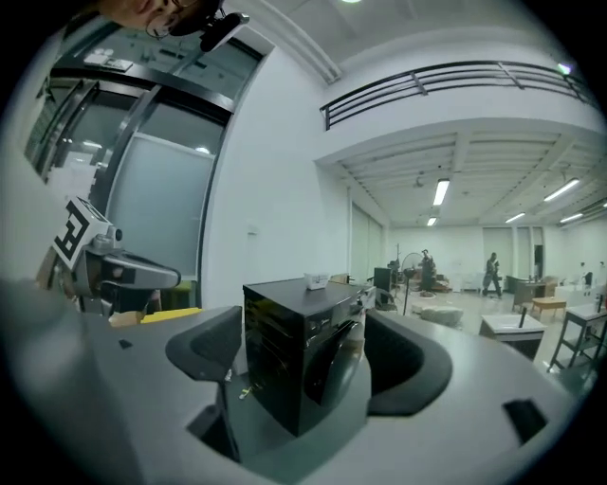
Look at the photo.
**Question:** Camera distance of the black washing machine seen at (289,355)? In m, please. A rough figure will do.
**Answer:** About 0.50 m.

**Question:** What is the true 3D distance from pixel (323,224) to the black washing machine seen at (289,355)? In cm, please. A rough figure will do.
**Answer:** Best guess: 182 cm.

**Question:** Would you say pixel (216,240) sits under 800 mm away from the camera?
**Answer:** No.

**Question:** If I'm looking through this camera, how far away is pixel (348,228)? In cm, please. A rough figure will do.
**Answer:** Around 277 cm.

